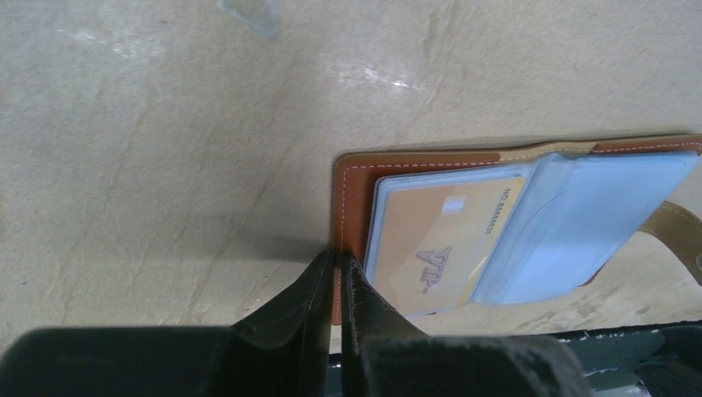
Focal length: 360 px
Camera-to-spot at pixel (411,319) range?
It's roughly 20.5 centimetres from the lens.
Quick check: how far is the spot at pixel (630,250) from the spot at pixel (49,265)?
Roughly 28.4 centimetres in a straight line.
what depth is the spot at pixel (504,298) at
Looks like 18.8 centimetres.
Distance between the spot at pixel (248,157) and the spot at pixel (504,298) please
I get 15.1 centimetres.
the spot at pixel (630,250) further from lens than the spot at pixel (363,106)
yes
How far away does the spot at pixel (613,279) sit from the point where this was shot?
Somewhere near 23.2 centimetres.
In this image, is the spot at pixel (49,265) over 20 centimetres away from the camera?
no
